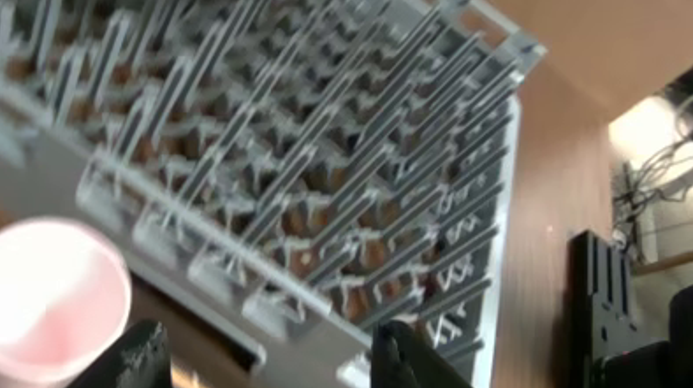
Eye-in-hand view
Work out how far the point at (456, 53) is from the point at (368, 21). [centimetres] 11.1
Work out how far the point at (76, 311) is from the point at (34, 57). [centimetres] 21.7
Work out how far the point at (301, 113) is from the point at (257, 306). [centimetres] 23.9
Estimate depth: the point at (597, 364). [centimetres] 54.4
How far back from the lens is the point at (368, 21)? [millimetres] 668
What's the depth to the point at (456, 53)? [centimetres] 68.7
